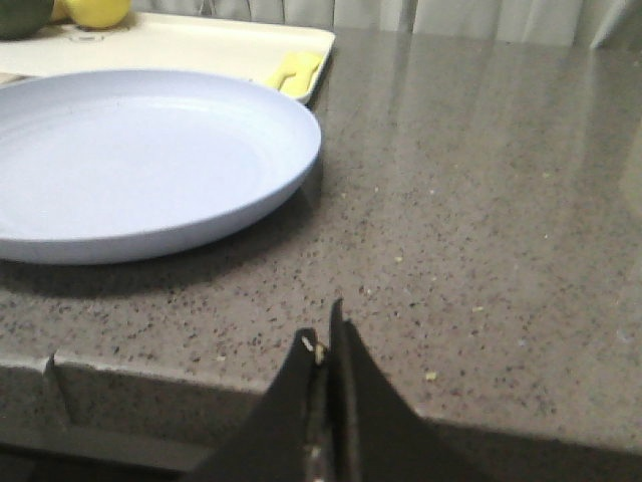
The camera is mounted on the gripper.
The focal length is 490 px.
Q: in the picture how much farther away the spot at pixel (x=425, y=220) is than the spot at pixel (x=272, y=286)
1: 10.9 centimetres
2: 5.4 centimetres
A: 2
Q: in the picture how much farther away the spot at pixel (x=88, y=270) is than the spot at pixel (x=475, y=353)
1: 0.7 centimetres
2: 3.0 centimetres
3: 1.5 centimetres
A: 2
Q: in the picture how much farther away the spot at pixel (x=598, y=205) is than the spot at pixel (x=328, y=243)
1: 1.2 centimetres
2: 2.5 centimetres
3: 5.0 centimetres
4: 10.2 centimetres
A: 3
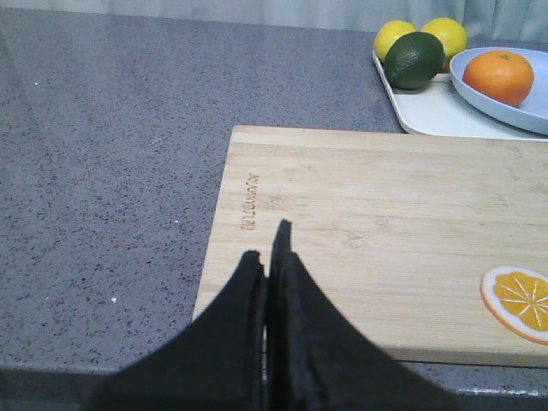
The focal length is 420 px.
Q: in the picture how much farther away the spot at pixel (x=492, y=103) is than the spot at pixel (x=176, y=231)
1: 53.3 centimetres
2: 107.1 centimetres
3: 26.5 centimetres
4: 13.2 centimetres
A: 4
Q: in the picture how much farther away the spot at pixel (x=90, y=78) is than the spot at pixel (x=521, y=200)
1: 7.2 centimetres
2: 29.5 centimetres
3: 18.5 centimetres
4: 11.6 centimetres
A: 3
Q: in the picture how much farther away the spot at pixel (x=409, y=133) is than the spot at pixel (x=85, y=248)
1: 23.5 centimetres
2: 38.0 centimetres
3: 14.5 centimetres
A: 3
